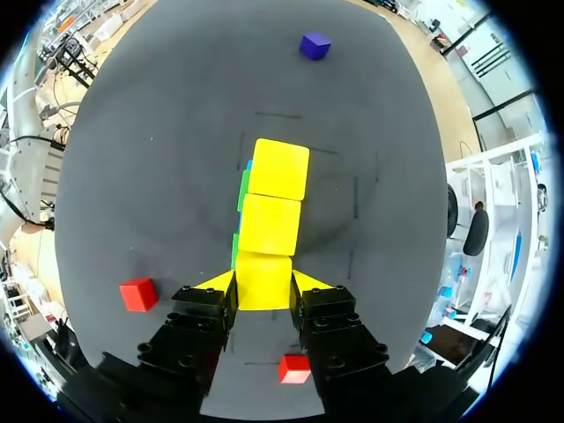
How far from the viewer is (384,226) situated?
192 millimetres

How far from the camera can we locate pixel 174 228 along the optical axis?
175mm

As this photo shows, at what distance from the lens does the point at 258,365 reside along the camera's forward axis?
0.171 metres

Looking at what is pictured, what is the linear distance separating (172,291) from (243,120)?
0.205 metres

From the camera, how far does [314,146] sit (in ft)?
0.628

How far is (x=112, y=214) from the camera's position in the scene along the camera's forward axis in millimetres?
168

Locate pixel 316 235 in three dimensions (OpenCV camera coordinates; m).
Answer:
(0.048, 0.031, 0.186)

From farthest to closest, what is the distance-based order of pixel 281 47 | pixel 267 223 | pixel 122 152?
pixel 281 47
pixel 122 152
pixel 267 223

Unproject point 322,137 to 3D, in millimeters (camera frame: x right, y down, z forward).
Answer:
(58, -75, 193)

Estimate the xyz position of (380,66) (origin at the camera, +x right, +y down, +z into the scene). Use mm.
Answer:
(190, -241, 212)

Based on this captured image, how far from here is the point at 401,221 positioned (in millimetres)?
194

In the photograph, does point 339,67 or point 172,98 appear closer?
point 172,98

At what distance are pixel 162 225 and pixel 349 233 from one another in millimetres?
201

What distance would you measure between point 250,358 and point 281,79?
34.7cm

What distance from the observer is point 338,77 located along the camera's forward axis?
0.661 ft

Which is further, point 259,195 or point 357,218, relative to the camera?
point 357,218

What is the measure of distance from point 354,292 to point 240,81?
0.288 metres

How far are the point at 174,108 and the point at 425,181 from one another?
0.353m

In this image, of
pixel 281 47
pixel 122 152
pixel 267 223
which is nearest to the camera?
pixel 267 223

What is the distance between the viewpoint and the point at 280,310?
178mm

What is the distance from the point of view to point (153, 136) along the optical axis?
0.178 meters

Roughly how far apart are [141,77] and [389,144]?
0.371m

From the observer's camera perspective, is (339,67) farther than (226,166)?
Yes
